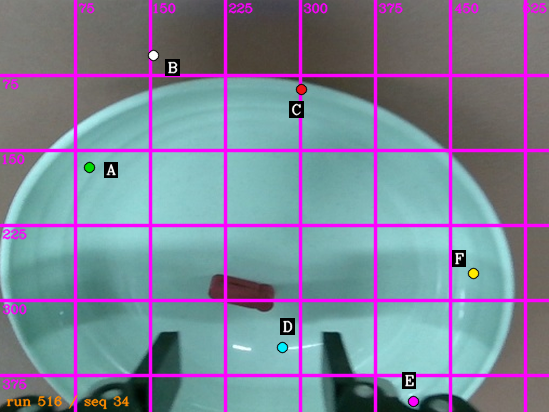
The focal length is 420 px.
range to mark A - 5.8 inches
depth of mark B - 5.7 inches
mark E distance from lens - 7.6 inches
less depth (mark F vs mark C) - Mark C
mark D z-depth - 7.8 inches
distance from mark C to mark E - 6.1 inches
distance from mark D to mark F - 3.6 inches
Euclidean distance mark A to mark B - 1.8 inches
